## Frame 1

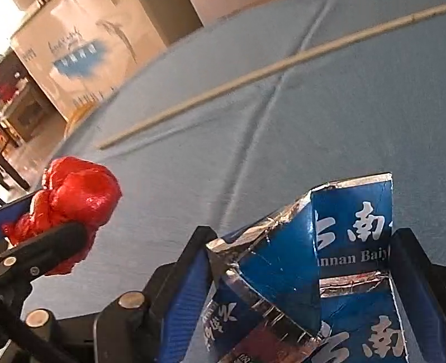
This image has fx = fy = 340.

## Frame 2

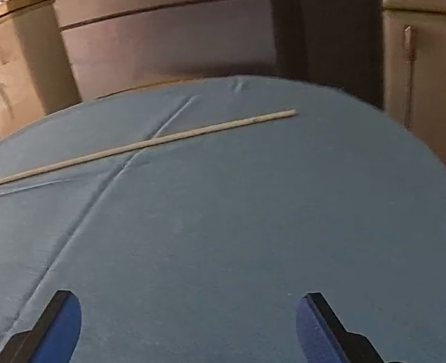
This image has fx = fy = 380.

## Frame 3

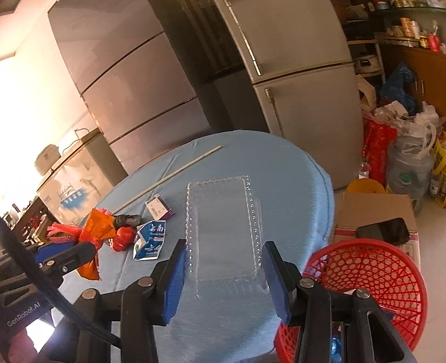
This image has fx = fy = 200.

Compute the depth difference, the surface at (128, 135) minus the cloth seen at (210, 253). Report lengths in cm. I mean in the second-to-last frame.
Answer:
25.2 centimetres
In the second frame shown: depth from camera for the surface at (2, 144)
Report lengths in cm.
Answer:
70.4 centimetres
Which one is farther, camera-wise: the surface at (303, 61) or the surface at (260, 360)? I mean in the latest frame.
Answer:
The surface at (303, 61)
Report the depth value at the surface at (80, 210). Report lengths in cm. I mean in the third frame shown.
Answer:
136.6 centimetres
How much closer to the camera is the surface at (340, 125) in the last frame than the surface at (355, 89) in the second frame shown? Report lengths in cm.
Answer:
62.0 centimetres
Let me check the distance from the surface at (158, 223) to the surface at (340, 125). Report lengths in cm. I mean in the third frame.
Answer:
91.0 centimetres
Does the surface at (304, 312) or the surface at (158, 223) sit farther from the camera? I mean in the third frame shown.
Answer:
The surface at (158, 223)
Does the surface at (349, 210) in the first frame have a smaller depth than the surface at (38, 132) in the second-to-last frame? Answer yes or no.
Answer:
Yes
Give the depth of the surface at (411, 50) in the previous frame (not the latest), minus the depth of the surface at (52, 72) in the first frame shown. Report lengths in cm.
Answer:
-86.4 centimetres
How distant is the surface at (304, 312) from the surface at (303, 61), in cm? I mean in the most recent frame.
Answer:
89.8 centimetres
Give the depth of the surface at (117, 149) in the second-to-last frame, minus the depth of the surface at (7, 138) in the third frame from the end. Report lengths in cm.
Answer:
-252.2 centimetres
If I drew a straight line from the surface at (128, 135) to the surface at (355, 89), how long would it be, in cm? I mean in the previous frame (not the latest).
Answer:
112.8 centimetres
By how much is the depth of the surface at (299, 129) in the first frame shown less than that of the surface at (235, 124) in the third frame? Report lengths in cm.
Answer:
121.8 centimetres
